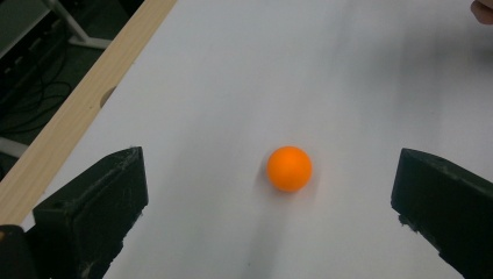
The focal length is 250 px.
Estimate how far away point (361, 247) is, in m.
0.208
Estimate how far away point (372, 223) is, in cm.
21.5
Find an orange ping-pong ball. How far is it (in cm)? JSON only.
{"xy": [288, 163], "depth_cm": 21.3}
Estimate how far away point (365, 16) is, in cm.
33.5
